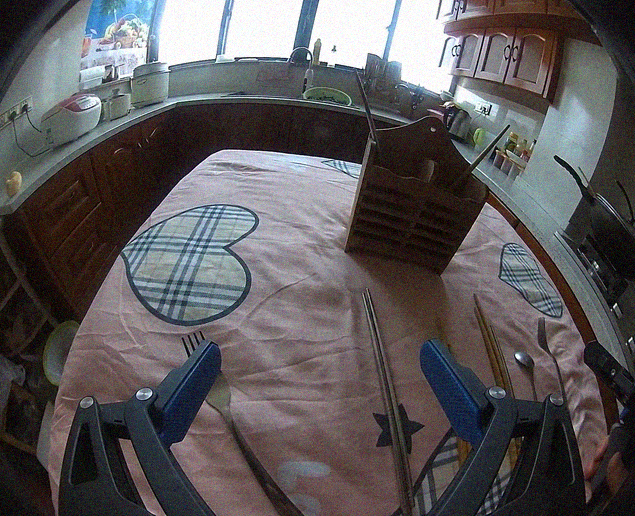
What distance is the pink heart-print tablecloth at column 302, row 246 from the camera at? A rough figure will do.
Approximately 30 cm.
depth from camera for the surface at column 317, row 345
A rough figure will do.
Depth: 21 cm.
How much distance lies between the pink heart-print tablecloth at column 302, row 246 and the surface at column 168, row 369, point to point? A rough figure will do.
I get 21 cm.
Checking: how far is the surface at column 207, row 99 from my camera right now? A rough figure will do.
101 cm, roughly.
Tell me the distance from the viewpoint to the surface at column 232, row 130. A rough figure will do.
It's about 117 cm away.
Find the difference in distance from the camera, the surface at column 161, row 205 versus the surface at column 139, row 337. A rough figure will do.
My estimate is 15 cm.
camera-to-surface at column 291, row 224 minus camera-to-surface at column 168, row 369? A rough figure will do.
Depth difference is 17 cm.
